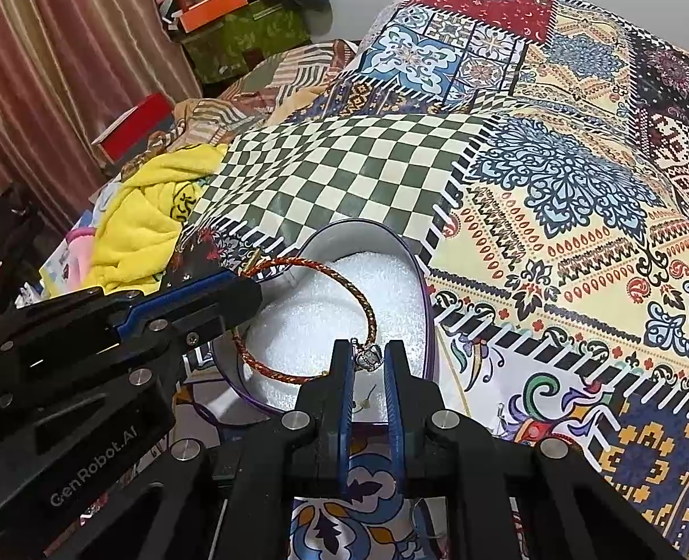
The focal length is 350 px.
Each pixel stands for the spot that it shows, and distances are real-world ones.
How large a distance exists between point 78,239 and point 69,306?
0.586 m

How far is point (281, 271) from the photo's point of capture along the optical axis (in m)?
0.171

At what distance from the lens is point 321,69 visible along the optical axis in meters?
0.816

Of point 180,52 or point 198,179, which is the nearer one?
point 198,179

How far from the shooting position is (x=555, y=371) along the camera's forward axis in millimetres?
130

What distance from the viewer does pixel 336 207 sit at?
0.692 ft

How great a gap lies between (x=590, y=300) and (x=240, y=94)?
1047 millimetres

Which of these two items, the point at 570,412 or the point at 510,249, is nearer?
the point at 570,412

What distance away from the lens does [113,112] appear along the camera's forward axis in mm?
1303

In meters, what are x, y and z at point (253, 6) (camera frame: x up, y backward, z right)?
(1.139, -1.114, -0.401)

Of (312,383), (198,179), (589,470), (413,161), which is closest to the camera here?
(589,470)

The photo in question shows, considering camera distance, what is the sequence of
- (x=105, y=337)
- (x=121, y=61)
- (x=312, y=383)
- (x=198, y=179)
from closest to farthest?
(x=312, y=383), (x=105, y=337), (x=198, y=179), (x=121, y=61)

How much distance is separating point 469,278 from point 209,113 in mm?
842

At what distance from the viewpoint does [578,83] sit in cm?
33.8

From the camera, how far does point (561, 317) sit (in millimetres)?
134

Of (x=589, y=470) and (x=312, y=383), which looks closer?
(x=589, y=470)

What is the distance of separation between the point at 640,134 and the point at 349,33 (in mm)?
1503

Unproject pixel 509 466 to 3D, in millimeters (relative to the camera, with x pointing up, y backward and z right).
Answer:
(-42, -64, 36)

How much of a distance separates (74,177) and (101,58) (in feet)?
1.933

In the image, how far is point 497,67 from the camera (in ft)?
1.299

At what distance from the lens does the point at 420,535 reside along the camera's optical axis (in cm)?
11.3

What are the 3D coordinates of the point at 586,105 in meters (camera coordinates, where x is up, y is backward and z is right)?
(0.221, -0.330, 0.308)

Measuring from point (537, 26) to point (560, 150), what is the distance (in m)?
0.418
